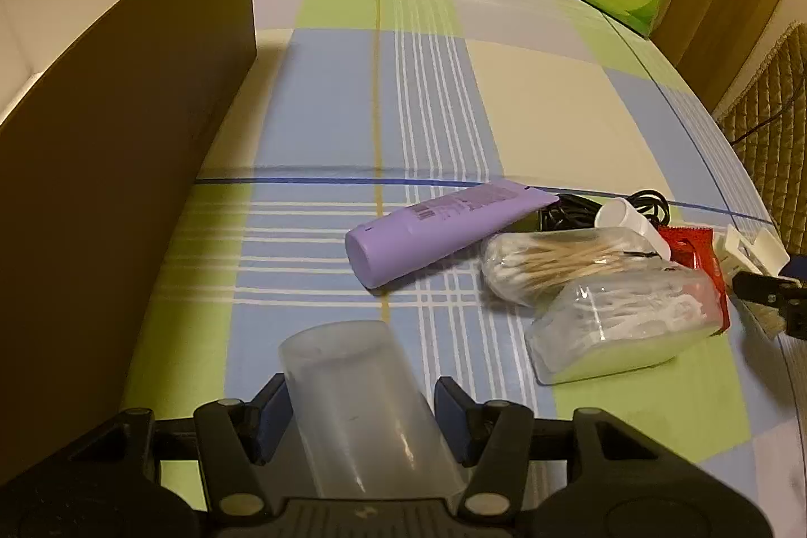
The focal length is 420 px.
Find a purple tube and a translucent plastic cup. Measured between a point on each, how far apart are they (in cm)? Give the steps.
Purple tube: at (399, 243), depth ≈ 18.0 cm
Translucent plastic cup: at (371, 436), depth ≈ 12.1 cm
Difference across the image ≈ 6.4 cm
Depth difference = 18.0 - 12.1 = 5.9 cm
Total distance = √(difference across the image² + depth difference²) = √(6.4² + 5.9²) = 8.7 cm
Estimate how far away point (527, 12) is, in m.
0.366
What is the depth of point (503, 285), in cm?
17.0
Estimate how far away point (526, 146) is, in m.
0.253
